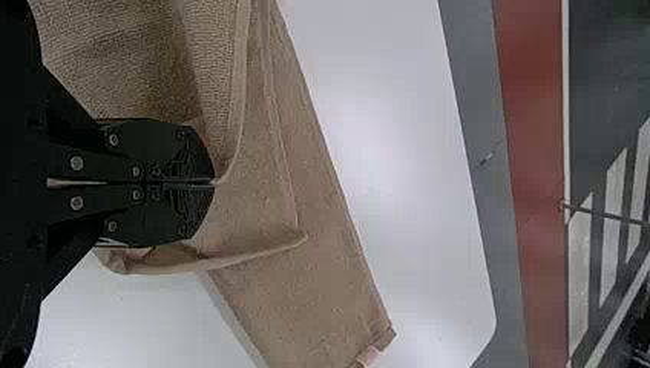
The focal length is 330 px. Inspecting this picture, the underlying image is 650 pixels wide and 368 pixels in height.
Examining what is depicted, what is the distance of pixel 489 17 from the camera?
181.0 centimetres

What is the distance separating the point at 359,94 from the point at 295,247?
0.598ft

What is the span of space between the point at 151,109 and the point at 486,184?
2.200 metres

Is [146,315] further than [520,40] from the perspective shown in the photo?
No

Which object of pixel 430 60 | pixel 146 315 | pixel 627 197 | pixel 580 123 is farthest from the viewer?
pixel 627 197

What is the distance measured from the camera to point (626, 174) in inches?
152.37

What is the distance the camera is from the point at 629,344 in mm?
5693

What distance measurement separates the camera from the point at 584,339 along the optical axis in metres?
4.105

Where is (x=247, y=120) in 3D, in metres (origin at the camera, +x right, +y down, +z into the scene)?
(-0.068, -0.055, 0.291)

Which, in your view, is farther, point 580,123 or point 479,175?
point 580,123

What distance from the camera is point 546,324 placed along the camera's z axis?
3302mm

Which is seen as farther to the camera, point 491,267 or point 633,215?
point 633,215

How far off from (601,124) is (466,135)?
2.229m

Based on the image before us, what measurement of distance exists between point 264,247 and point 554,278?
3.728 metres

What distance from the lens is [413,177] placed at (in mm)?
452

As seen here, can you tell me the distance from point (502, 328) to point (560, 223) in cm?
111.6

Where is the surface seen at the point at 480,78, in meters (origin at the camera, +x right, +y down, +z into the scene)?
(0.876, -0.585, 1.861)

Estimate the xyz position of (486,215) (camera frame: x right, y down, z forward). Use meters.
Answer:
(1.074, 0.218, 2.198)

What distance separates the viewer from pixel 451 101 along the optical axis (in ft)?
1.529

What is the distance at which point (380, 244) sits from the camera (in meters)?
0.441

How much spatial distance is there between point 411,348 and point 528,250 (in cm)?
267.4

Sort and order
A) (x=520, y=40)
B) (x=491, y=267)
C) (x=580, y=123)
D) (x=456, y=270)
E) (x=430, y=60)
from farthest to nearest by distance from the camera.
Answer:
(x=580, y=123) → (x=491, y=267) → (x=520, y=40) → (x=456, y=270) → (x=430, y=60)

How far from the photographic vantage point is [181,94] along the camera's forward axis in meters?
0.262
